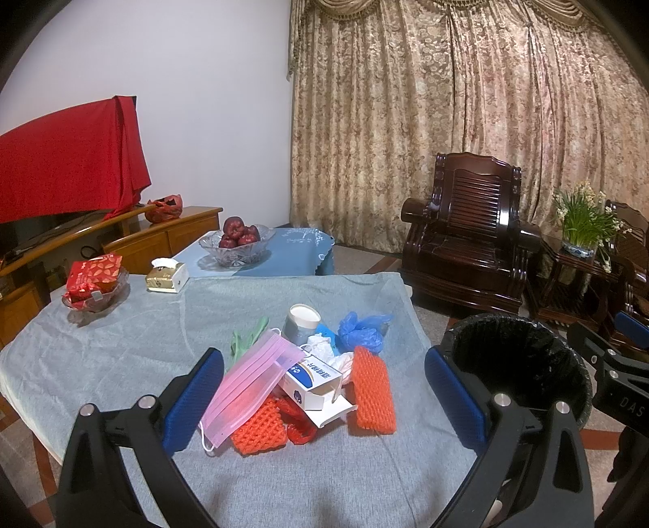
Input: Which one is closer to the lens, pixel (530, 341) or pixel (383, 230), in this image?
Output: pixel (530, 341)
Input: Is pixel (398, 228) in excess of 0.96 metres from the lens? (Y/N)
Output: Y
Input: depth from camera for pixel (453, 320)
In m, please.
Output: 1.29 metres
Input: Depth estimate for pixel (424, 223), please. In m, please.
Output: 1.36 metres
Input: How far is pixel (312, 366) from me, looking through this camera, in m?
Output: 0.30 metres
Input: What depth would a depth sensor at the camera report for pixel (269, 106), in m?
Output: 2.03 metres
